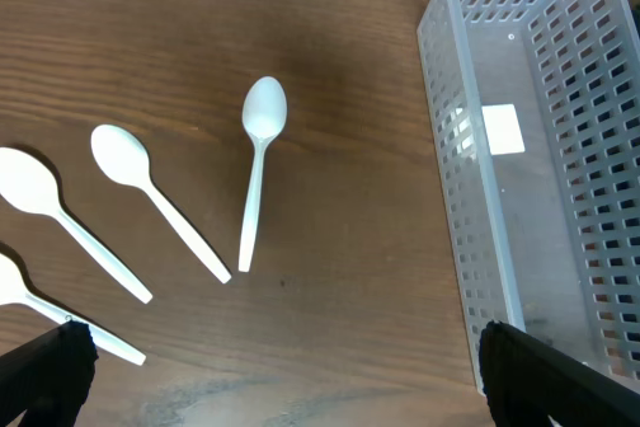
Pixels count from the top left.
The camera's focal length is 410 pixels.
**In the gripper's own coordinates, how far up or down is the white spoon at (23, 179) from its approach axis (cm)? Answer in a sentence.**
In the gripper's frame, the vertical correction needed to align with the white spoon at (23, 179) is 5.7 cm down.

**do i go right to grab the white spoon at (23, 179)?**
No.

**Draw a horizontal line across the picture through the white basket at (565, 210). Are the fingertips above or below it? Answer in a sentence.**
In the picture, the fingertips are below the white basket at (565, 210).

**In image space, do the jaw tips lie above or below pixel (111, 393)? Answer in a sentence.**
The jaw tips appear above pixel (111, 393) in the shot.

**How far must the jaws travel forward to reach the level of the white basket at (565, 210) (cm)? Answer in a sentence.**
The approach-axis offset between the TCP and the white basket at (565, 210) is 23.0 cm.

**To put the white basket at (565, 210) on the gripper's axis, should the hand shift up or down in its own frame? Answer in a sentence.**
To aim directly at the white basket at (565, 210), the end effector must shift, in its own frame, down.

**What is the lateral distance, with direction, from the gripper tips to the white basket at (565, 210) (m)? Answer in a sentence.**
The TCP must translate sideways to align with the white basket at (565, 210), by 0.235 m right.

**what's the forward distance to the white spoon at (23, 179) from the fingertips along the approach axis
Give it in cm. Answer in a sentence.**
Measured along the approach axis, the fingertips are short of the white spoon at (23, 179) by 22.7 cm.

